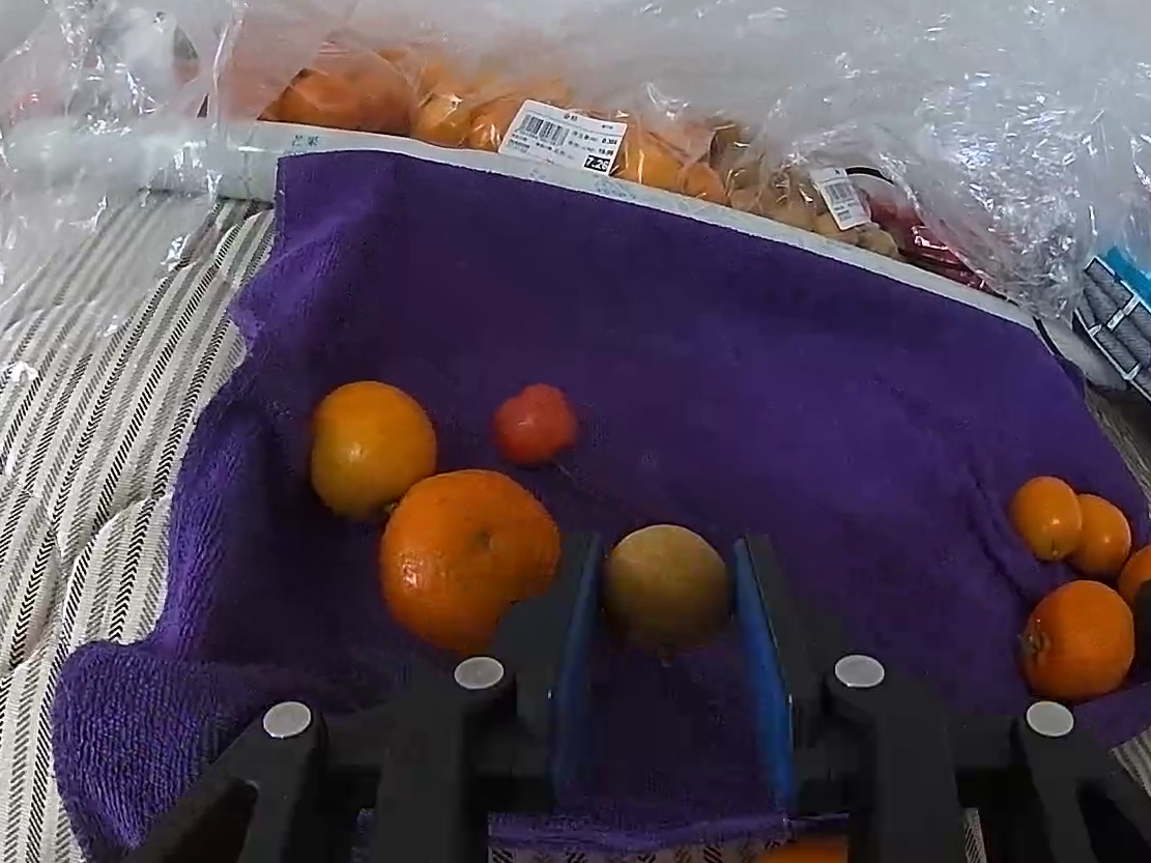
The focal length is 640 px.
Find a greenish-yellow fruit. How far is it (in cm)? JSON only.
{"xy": [666, 588], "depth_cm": 11.1}
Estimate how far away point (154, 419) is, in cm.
14.2
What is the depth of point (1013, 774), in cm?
6.0
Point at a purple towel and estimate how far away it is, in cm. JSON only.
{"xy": [728, 335], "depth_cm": 25.1}
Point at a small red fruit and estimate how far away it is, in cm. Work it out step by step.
Location: (534, 425)
Endpoints: (497, 446), (570, 403)
Apparent span = sqrt((570 - 497)**2 + (446 - 403)**2) = 85 px
Physical span ~ 2.3 cm
Distance from the camera = focal length * physical span / apparent span = 640 * 2.3 / 85 = 17.3 cm
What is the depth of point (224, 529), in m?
0.099
